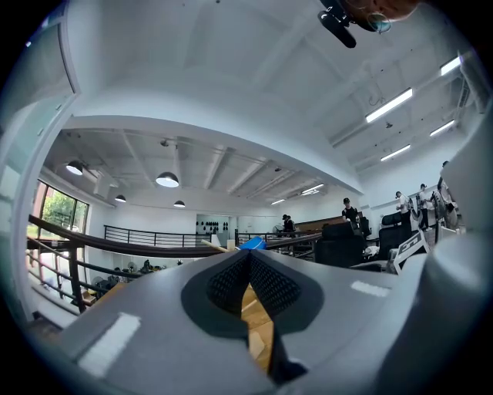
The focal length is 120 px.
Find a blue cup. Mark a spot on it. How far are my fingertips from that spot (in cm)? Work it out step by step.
Where the fingertips would meet: at (255, 247), depth: about 11.0 cm
Blue cup: at (252, 244), depth: about 29.5 cm
Ahead = object depth - fingertip depth = 29.5 - 11.0 = 18.5 cm
Right of the fingertips: about 0.5 cm
Down from the fingertips: about 8.4 cm
Total distance = sqrt(ahead^2 + right^2 + down^2) = sqrt(18.5^2 + 0.5^2 + 8.4^2) = 20.3 cm
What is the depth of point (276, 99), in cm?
209.4
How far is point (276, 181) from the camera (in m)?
5.414
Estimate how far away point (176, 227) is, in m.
5.407
